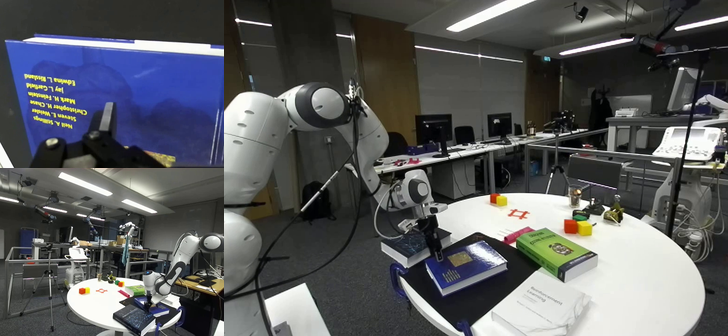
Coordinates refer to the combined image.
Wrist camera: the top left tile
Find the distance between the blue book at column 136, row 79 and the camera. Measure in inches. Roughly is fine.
Roughly 7 inches from the viewpoint.
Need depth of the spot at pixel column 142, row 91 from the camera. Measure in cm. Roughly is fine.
Around 17 centimeters.
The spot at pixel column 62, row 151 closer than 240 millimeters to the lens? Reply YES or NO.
YES
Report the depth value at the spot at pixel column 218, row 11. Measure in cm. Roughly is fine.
I'd say 16 centimeters.
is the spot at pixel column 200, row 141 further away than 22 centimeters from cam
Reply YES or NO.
NO
